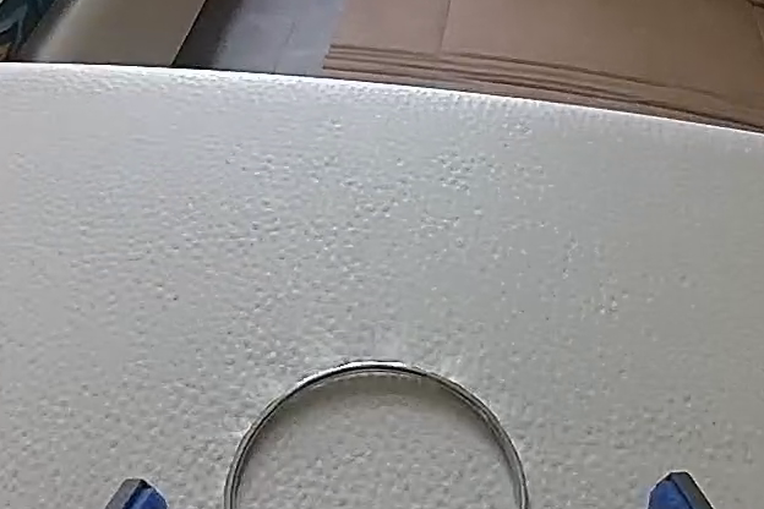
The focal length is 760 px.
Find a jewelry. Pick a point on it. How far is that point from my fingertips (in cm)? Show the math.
Where the fingertips would meet: pixel (410, 499), depth ≈ 12.9 cm
Jewelry: pixel (343, 371), depth ≈ 13.6 cm
Forward = object depth - fingertip depth = 13.6 - 12.9 = 0.7 cm
Right of the fingertips ≈ -1.2 cm
Down from the fingertips ≈ -2.2 cm
Total distance = √(forward² + right² + down²) = √(0.7² + (-1.2)² + (-2.2)²) = 2.6 cm
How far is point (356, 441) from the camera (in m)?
0.129
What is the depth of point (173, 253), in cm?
15.0
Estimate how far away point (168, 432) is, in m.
0.129
